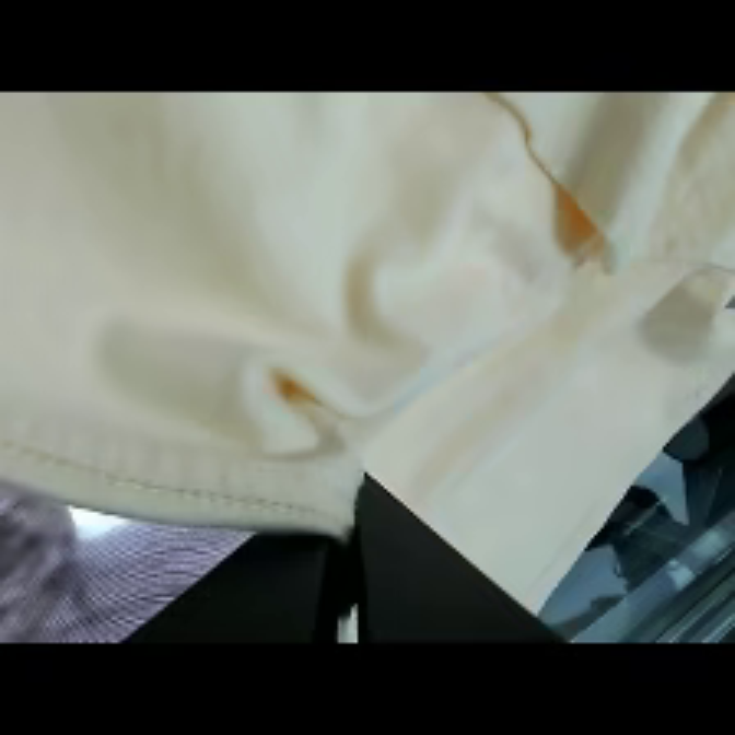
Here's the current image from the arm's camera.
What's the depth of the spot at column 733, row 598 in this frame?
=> The spot at column 733, row 598 sits about 51.0 centimeters away.
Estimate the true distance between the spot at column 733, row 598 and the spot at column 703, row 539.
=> approx 9.5 centimeters
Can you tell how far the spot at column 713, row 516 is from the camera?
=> Around 45.0 centimeters.
